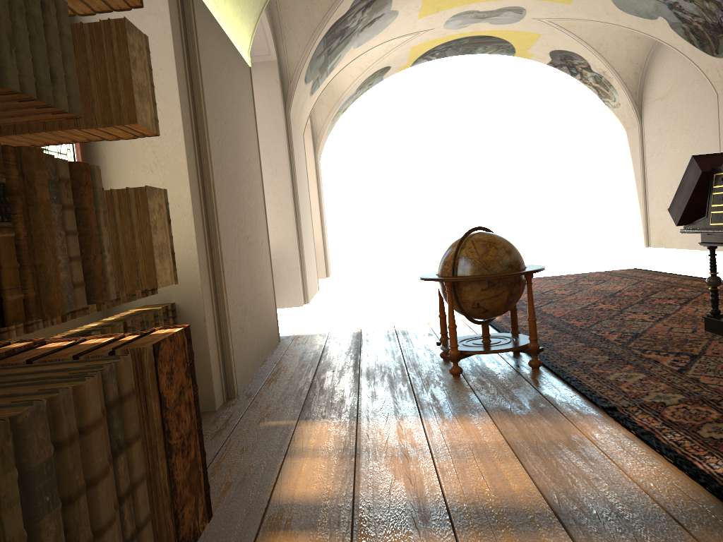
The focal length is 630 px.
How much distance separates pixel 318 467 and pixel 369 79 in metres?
19.1

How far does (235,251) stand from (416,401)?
2.66 m

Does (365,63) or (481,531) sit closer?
(481,531)

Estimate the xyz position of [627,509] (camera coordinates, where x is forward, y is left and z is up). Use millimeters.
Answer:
(3141, -1334, -1133)

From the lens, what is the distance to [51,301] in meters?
1.09

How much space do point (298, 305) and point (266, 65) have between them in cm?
513

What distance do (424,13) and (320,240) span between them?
789 centimetres

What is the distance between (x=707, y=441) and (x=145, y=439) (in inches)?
140

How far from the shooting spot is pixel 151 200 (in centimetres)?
162

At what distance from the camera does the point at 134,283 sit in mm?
1613

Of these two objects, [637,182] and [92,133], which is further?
[637,182]

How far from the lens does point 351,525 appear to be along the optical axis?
3.25 m

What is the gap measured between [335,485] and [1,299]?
307 cm

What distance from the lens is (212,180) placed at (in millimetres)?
6036

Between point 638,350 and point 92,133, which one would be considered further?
point 638,350

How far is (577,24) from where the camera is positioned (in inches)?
743

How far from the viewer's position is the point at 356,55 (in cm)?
1735

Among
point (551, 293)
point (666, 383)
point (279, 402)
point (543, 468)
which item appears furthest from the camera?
point (551, 293)

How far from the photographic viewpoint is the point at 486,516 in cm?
321

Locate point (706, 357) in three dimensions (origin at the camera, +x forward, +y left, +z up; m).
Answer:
(5.86, -3.23, -0.69)

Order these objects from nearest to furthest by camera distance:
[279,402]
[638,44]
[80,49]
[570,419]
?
[80,49]
[570,419]
[279,402]
[638,44]

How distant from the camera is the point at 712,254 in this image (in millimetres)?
6845

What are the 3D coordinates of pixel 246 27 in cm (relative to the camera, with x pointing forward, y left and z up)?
(855, 157, 349)
